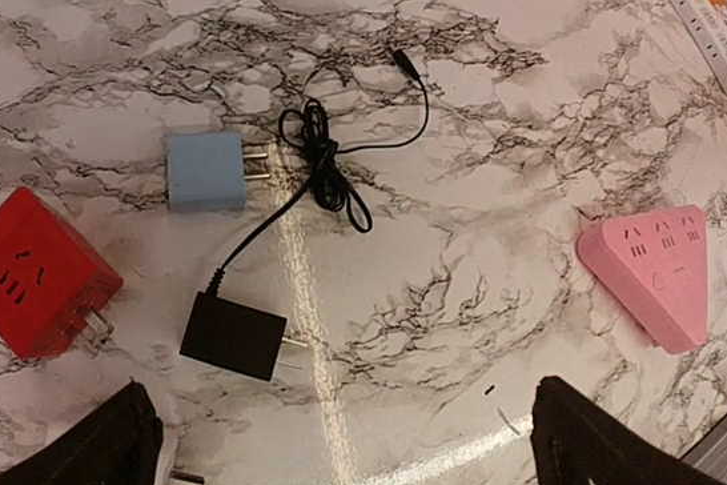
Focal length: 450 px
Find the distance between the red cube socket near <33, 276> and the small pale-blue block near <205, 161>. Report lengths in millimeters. Around 108 mm
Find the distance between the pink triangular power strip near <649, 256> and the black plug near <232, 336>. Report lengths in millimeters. Around 293 mm
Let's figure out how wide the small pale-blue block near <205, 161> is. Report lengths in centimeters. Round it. Around 4 cm
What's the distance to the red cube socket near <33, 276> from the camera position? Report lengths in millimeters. Around 167 mm
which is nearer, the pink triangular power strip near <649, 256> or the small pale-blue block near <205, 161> The small pale-blue block
